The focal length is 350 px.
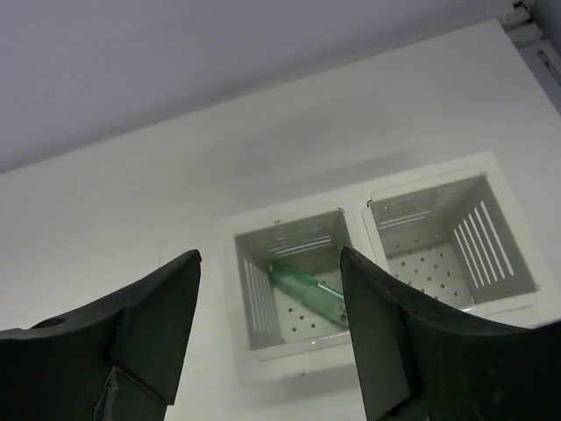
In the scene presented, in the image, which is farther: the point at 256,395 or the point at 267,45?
the point at 267,45

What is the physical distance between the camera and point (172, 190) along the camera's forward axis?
0.398 m

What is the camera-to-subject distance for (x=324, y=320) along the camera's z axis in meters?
0.303

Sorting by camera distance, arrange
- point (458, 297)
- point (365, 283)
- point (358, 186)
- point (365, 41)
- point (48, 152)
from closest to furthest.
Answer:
1. point (365, 283)
2. point (358, 186)
3. point (458, 297)
4. point (365, 41)
5. point (48, 152)

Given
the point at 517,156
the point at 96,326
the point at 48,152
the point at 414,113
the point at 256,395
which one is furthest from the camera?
the point at 48,152

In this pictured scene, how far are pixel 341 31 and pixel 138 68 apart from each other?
0.232 meters

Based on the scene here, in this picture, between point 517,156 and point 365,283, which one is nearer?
point 365,283

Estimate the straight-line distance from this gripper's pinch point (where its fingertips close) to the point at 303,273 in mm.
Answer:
161

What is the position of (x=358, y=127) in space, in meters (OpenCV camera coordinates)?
(0.085, -0.094, 0.383)

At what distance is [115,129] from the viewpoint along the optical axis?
1.484ft

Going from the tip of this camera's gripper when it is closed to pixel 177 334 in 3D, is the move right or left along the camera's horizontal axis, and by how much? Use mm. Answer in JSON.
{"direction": "left", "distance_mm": 30}

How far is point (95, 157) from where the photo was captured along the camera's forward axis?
436mm

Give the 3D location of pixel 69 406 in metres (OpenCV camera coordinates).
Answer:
(-0.039, 0.035, 0.062)

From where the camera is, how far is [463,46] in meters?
0.397

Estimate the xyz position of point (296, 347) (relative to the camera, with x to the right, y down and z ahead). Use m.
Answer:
(0.008, 0.076, 0.195)

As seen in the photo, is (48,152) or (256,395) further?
(48,152)

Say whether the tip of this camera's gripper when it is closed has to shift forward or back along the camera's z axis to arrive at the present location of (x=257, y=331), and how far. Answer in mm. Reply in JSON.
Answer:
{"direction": "forward", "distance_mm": 75}

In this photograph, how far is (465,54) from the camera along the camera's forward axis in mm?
393

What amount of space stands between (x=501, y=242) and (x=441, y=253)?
9.0cm

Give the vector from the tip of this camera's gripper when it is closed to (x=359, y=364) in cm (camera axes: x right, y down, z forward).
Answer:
(3.2, 3.3, -3.0)

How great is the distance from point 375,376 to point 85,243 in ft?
1.274

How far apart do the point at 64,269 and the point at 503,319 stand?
1.367ft

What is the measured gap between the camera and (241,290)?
21.3 centimetres

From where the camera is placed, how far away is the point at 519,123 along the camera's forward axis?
1.154 ft

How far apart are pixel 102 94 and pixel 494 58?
1.471ft

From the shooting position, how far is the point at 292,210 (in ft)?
0.735

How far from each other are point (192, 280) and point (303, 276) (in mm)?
174
